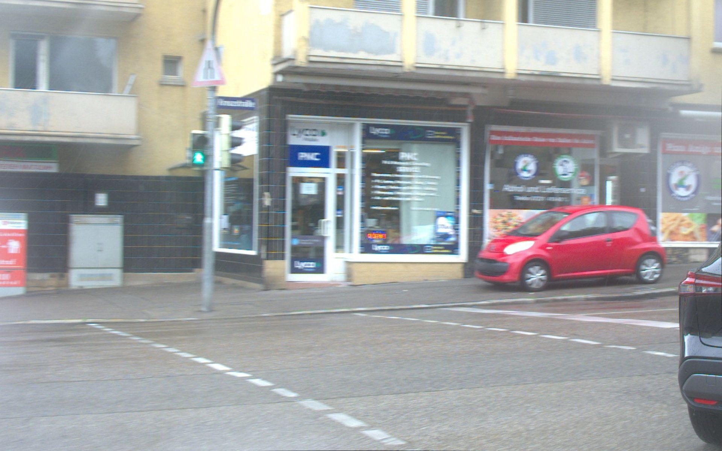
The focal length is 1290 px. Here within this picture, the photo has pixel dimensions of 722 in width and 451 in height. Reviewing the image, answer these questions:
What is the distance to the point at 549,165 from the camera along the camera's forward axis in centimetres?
2625

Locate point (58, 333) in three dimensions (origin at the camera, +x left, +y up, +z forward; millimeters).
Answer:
(4184, -1556, 17944)

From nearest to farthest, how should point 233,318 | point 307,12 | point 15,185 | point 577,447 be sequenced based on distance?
point 577,447 → point 233,318 → point 307,12 → point 15,185

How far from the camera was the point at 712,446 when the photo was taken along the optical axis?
272 inches

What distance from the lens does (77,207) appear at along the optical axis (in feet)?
94.7

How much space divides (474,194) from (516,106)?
1.93 metres

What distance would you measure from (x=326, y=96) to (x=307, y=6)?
2279mm

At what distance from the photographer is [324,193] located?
25035mm

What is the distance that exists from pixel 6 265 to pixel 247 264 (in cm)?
559

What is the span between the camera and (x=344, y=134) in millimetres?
25167

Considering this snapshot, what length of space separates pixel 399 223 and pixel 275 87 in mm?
3750

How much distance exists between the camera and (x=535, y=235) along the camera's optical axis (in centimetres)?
2306

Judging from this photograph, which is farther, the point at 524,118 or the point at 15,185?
the point at 15,185

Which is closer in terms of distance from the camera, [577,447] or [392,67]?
[577,447]

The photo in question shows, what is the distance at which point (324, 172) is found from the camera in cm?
2501

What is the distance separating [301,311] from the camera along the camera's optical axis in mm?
20317

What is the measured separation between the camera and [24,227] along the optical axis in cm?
2799

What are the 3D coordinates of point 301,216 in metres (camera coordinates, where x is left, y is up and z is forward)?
(1.10, 0.08, 25.00)

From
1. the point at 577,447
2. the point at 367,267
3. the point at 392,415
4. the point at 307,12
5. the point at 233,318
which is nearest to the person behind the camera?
the point at 577,447

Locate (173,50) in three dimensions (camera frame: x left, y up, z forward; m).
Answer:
(4.24, 3.88, 29.57)

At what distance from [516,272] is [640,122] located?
219 inches

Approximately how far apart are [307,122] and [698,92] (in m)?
7.87
